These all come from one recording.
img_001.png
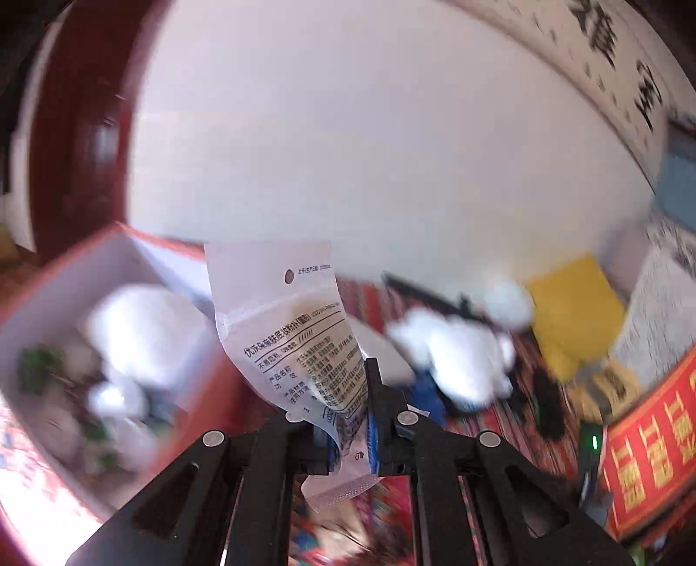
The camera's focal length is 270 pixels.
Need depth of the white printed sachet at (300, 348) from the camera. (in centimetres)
~8.5 cm
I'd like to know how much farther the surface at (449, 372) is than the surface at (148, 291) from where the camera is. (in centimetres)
~8.4 cm
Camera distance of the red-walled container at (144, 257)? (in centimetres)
~33.3 cm
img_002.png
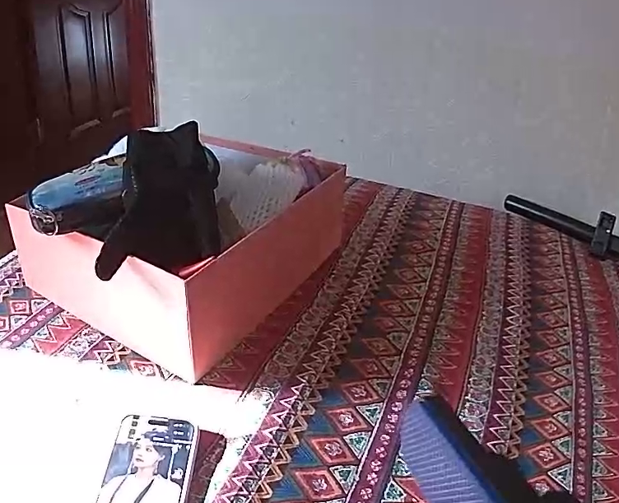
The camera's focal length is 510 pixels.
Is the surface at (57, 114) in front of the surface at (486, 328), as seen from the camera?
no
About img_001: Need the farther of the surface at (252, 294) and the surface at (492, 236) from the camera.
the surface at (492, 236)
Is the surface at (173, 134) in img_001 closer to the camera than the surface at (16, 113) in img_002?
yes
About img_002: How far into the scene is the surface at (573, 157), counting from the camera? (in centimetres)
~82.7 cm
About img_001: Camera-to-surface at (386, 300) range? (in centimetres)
~61.2 cm
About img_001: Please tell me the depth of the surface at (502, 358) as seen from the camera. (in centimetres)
~36.4 cm
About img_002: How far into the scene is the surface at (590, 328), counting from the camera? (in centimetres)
~57.4 cm
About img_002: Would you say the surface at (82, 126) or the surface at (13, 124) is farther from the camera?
the surface at (82, 126)
